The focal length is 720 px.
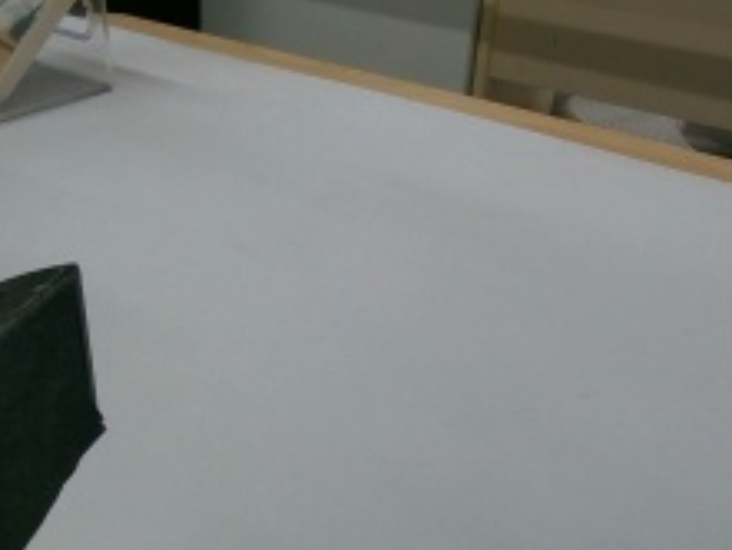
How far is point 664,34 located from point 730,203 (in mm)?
1106

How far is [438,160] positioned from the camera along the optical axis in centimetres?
40.0

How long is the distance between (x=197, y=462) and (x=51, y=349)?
0.450 feet

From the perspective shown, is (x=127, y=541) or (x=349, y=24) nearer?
(x=127, y=541)

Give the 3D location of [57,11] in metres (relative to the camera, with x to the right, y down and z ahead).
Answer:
(-0.183, -0.157, 0.420)

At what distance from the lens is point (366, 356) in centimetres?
25.3

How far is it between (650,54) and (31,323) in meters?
1.48

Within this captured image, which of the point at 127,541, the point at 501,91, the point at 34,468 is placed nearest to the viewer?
the point at 34,468

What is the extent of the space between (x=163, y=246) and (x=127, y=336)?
0.204 feet

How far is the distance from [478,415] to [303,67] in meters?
0.42

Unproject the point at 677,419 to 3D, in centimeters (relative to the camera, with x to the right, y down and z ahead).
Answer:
(10.1, 4.6, 23.5)

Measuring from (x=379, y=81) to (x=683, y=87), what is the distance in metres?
1.01

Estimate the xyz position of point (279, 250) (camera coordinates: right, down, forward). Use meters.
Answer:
(-0.037, -0.011, 0.311)

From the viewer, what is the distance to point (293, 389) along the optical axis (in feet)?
0.78

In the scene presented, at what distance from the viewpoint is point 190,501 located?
19.7cm

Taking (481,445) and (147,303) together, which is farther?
(147,303)

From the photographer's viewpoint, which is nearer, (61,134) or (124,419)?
(124,419)

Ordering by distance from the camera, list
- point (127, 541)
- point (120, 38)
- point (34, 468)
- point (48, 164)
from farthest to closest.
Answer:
point (120, 38) > point (48, 164) > point (127, 541) > point (34, 468)

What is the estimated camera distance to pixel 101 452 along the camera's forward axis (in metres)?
0.21

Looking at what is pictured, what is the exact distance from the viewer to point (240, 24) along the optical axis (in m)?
1.77

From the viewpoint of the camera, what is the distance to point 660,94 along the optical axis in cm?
139.3

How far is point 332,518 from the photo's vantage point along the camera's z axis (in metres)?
0.20

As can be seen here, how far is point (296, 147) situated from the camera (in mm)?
408
